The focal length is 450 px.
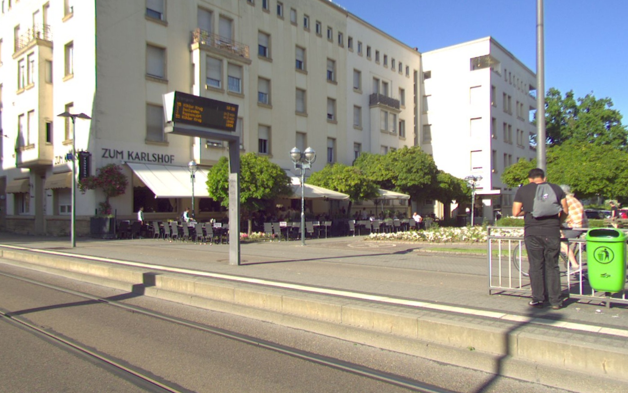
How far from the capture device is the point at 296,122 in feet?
113

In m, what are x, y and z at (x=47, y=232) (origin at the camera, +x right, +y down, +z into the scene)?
(-15.76, 2.10, 26.14)

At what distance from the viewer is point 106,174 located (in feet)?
72.8

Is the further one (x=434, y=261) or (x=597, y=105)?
(x=597, y=105)

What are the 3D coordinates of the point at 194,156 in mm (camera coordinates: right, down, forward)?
(-7122, -2294, 26707)

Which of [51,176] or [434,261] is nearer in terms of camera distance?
[434,261]

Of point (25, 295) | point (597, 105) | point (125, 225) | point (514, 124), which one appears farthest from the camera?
point (597, 105)

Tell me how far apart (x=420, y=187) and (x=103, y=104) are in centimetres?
2201

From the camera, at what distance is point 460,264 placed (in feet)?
37.0

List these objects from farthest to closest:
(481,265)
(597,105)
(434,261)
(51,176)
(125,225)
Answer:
(597,105)
(51,176)
(125,225)
(434,261)
(481,265)

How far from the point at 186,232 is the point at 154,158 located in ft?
24.4

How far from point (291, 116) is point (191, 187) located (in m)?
12.2

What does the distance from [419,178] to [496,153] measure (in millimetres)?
18679

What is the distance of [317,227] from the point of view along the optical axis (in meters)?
23.0

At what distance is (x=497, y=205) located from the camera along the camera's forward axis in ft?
159

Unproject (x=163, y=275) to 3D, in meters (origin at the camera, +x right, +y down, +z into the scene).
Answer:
(-2.70, 1.38, 7.99)

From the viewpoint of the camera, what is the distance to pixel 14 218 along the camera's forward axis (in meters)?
29.9

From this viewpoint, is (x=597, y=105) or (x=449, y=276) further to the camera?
(x=597, y=105)

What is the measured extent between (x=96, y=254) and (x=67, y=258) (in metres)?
1.69

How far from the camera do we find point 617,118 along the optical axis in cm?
6920

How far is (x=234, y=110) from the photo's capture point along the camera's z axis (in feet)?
32.4

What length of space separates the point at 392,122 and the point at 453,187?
38.5 feet

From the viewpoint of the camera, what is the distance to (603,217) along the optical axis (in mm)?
7725
